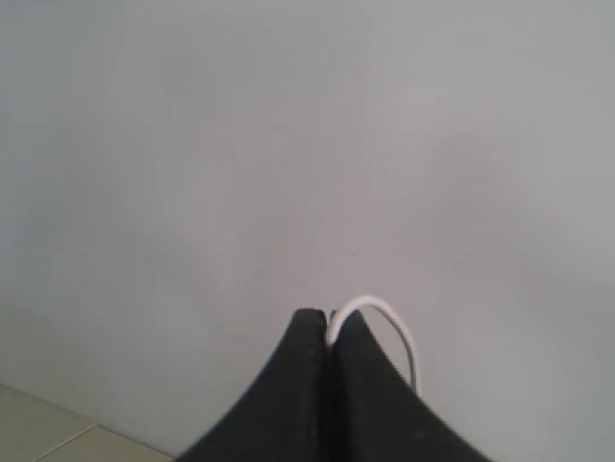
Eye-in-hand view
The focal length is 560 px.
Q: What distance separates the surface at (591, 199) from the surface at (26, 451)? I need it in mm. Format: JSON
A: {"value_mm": 905}
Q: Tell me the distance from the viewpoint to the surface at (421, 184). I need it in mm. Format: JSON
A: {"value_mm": 541}
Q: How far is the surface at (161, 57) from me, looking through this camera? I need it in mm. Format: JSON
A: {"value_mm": 673}
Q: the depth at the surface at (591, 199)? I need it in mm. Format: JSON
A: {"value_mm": 464}
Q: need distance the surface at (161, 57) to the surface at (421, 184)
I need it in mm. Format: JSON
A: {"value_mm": 354}
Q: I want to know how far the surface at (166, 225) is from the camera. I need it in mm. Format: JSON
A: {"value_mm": 748}
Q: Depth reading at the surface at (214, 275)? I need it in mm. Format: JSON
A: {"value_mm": 726}
